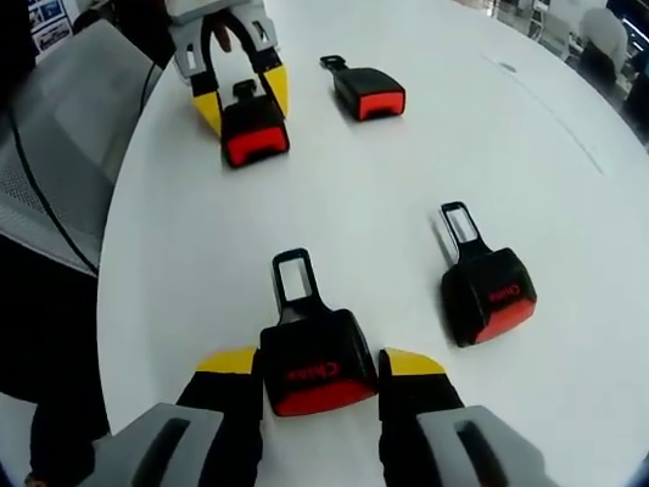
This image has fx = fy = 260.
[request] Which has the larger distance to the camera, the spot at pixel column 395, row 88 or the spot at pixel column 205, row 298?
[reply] The spot at pixel column 395, row 88 is farther.
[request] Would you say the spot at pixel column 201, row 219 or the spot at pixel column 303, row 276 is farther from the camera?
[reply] It would be the spot at pixel column 201, row 219.
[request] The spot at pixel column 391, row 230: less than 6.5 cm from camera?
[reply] no
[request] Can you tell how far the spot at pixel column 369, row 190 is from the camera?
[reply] It's 17.6 cm away.
